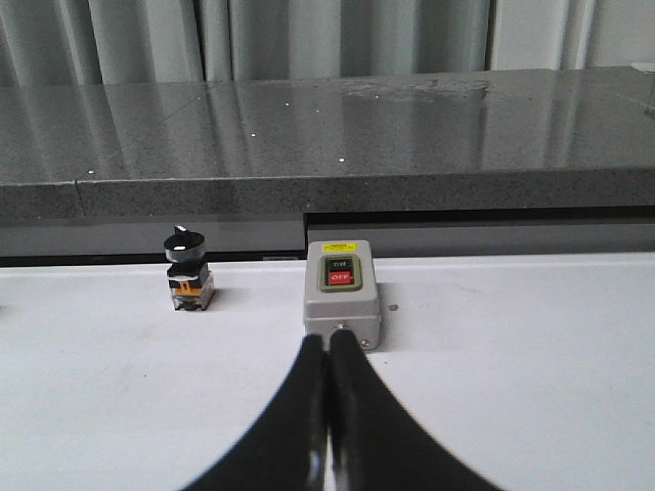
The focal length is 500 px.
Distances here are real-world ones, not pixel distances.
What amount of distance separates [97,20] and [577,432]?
110.1 cm

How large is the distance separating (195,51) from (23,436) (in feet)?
2.93

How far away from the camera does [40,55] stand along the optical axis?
1.11 meters

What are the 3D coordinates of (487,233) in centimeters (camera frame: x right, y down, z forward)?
(17.2, 0.0, 53.1)

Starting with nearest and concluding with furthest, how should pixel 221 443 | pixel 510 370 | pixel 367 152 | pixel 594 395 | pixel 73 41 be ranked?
pixel 221 443 → pixel 594 395 → pixel 510 370 → pixel 367 152 → pixel 73 41

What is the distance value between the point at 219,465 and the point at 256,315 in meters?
0.39

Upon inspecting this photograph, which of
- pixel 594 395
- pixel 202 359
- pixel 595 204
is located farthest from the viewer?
pixel 595 204

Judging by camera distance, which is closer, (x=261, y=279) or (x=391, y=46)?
(x=261, y=279)

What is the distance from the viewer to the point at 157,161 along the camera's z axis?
0.56 meters

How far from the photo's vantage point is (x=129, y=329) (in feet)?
1.45

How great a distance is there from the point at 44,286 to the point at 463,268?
426mm

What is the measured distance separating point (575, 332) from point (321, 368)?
38.6 cm

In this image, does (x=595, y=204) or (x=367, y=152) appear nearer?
(x=595, y=204)

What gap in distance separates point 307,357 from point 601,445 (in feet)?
0.97

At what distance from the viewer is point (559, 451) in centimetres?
31.0

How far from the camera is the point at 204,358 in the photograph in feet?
1.32

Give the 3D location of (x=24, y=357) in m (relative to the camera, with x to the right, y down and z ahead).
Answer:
(-0.244, 0.101, 0.414)

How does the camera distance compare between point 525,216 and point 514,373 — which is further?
point 525,216

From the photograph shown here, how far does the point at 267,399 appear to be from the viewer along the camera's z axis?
36.1 centimetres

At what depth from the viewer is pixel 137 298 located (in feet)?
1.61

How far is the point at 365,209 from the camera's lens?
50.8 cm

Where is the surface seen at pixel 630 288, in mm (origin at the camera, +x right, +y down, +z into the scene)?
(285, 51, 473)

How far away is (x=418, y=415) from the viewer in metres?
0.34
